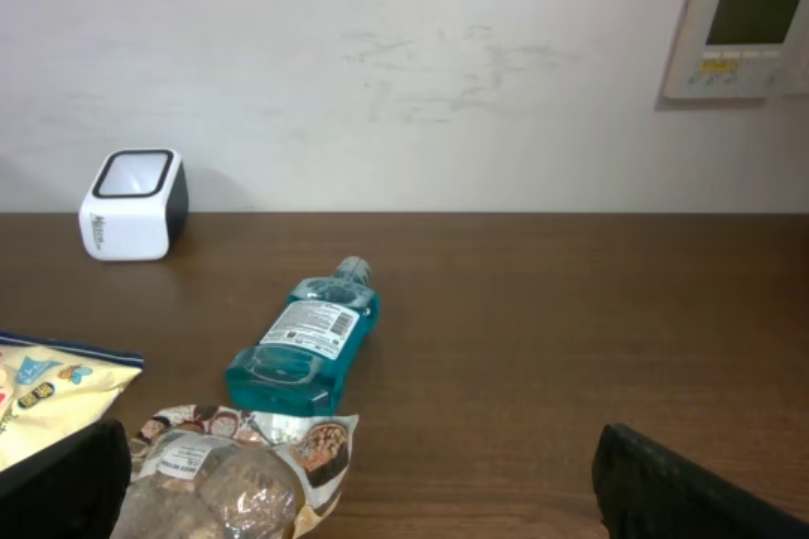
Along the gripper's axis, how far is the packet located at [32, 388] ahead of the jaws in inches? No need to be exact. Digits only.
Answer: 7
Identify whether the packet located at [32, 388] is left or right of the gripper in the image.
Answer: left
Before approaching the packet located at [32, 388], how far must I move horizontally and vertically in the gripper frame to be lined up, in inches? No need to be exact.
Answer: left 8 and down 5
